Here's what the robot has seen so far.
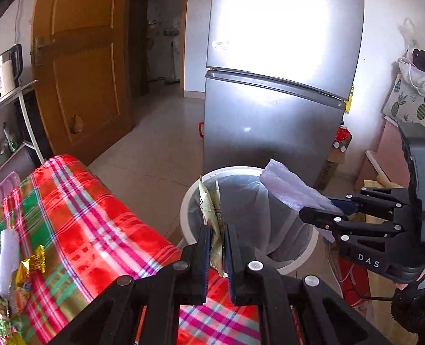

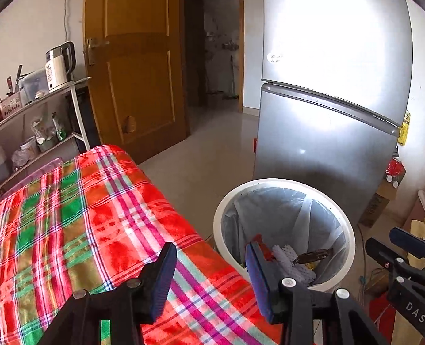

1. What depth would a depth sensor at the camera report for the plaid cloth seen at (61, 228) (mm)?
Close to 204 millimetres.
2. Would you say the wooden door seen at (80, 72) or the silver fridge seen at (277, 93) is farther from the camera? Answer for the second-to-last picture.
I think the wooden door.
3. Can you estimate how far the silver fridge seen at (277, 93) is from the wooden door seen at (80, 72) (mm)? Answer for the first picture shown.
My estimate is 1165 millimetres.
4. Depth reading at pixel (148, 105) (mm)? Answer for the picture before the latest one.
Roughly 2104 millimetres.
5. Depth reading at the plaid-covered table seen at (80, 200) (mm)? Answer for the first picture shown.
234 millimetres, roughly.
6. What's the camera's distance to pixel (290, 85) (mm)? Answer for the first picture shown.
Looks like 487 millimetres.
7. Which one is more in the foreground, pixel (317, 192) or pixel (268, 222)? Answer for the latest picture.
Pixel (317, 192), by the look of it.
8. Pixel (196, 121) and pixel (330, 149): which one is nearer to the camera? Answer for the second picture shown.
Pixel (330, 149).
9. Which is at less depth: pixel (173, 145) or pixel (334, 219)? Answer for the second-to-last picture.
That's pixel (334, 219).
